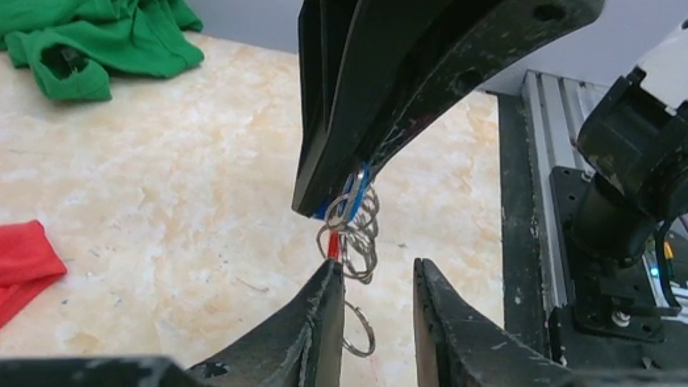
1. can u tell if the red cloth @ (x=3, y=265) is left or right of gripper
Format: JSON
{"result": "left"}
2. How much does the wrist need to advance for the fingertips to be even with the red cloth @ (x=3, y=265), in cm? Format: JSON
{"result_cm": 10.0}
